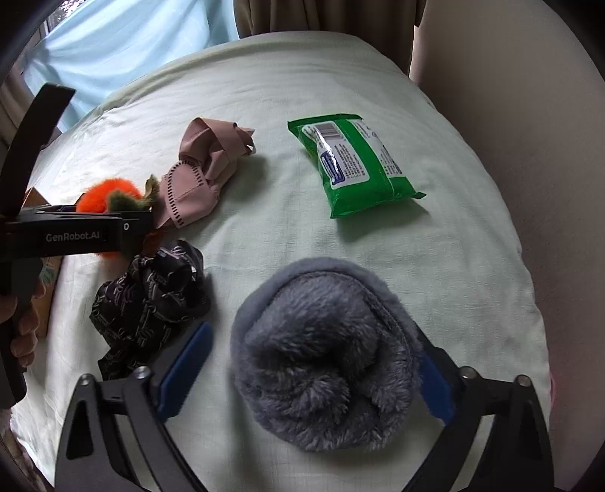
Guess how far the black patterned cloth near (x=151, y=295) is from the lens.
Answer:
The black patterned cloth near (x=151, y=295) sits about 0.111 m away.
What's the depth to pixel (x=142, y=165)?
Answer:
Around 0.232 m.
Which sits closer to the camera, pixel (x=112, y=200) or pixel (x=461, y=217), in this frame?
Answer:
The nearer one is pixel (x=112, y=200).
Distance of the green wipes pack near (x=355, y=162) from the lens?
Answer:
About 0.155 m.
